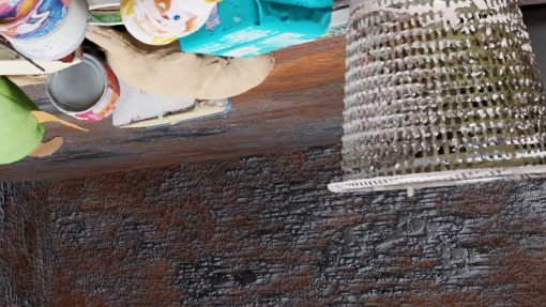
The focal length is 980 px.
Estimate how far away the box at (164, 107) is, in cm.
119.8
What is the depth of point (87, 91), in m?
1.025
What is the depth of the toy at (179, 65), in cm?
102.9
